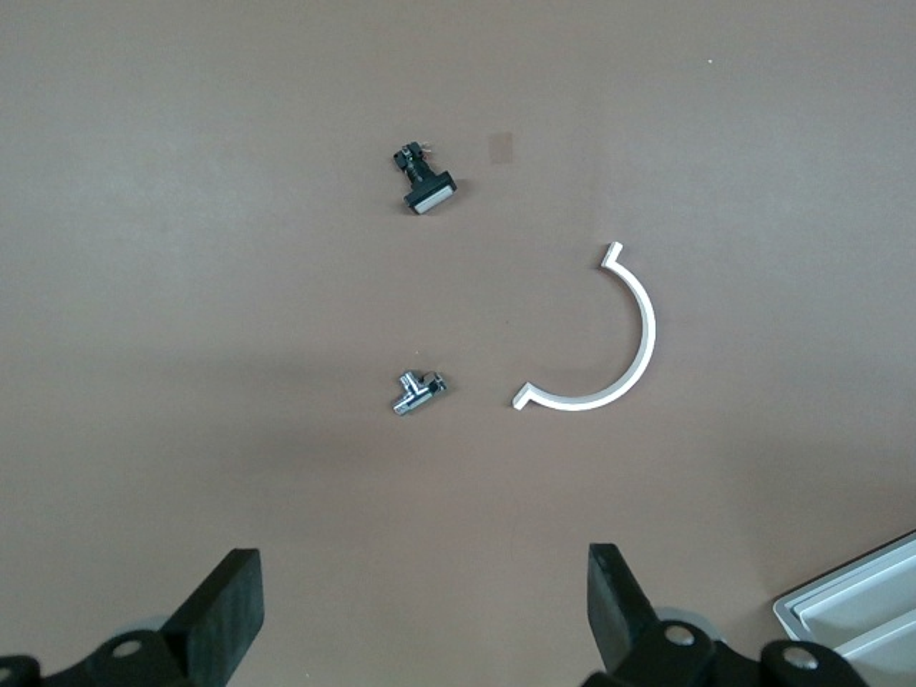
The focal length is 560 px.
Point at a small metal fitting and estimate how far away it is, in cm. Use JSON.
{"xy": [418, 392], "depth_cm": 57.3}
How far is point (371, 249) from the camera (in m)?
0.57
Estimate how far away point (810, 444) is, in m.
0.58
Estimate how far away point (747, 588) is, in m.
0.60
